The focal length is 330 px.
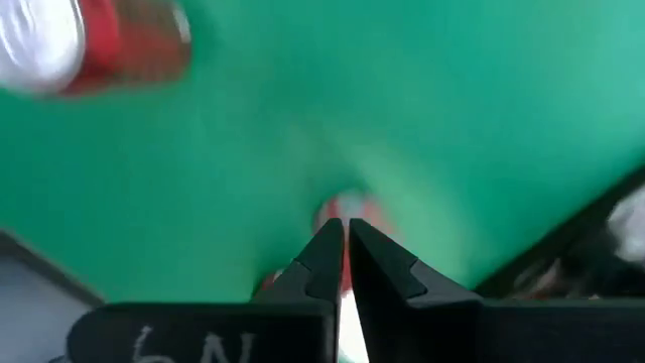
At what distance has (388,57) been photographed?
0.249 metres

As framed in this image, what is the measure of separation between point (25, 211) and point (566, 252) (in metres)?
0.481

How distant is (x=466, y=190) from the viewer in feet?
0.933

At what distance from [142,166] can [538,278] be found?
36.5 centimetres

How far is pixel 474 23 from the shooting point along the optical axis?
0.792 feet

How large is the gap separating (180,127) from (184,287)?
15.6 centimetres

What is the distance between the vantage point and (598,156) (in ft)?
0.904

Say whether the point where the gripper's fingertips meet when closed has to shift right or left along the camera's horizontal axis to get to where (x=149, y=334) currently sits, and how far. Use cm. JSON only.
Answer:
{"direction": "left", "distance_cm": 2.8}

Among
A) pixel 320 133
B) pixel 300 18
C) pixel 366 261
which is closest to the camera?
pixel 366 261

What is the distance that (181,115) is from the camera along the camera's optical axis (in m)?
0.261

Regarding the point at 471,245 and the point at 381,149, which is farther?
the point at 471,245

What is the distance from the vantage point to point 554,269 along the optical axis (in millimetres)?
292

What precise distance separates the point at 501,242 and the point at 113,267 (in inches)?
14.35

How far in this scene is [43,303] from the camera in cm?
30.4

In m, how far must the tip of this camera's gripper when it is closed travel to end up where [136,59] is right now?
0.145

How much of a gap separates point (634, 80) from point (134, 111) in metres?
0.397

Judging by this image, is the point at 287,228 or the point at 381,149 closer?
the point at 381,149

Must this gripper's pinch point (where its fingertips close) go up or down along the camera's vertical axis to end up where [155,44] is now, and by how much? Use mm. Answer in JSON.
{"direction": "up", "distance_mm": 94}

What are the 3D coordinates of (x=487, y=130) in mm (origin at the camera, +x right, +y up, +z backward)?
(138, 39, -268)

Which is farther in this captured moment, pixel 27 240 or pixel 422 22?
pixel 27 240

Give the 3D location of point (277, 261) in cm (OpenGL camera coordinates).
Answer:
(-3.9, -7.8, -30.6)

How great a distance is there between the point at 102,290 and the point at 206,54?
24.7 cm

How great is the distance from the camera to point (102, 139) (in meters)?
0.266

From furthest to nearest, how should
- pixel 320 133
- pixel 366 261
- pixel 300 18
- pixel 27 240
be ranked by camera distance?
pixel 27 240
pixel 320 133
pixel 300 18
pixel 366 261

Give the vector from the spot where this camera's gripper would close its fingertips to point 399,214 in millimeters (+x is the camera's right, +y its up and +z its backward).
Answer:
(61, -13, -182)

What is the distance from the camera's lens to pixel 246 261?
305mm

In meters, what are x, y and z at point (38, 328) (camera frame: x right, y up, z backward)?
(-0.273, -0.146, -0.315)
